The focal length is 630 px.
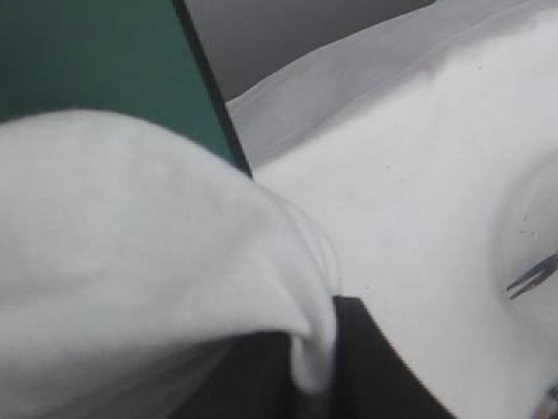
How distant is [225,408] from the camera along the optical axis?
0.08m

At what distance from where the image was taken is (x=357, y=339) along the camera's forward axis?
101 mm

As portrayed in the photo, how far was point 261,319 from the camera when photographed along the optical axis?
0.353ft

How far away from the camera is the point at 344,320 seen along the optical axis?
107mm

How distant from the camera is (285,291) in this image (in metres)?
0.11

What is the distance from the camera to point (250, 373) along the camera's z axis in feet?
0.30

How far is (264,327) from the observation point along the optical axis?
0.346 ft

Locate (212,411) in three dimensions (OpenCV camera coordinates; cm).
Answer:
(-0.8, 2.5, 8.1)

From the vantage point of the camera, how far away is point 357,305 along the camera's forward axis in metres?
0.12

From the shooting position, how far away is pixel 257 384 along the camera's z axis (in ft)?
0.29
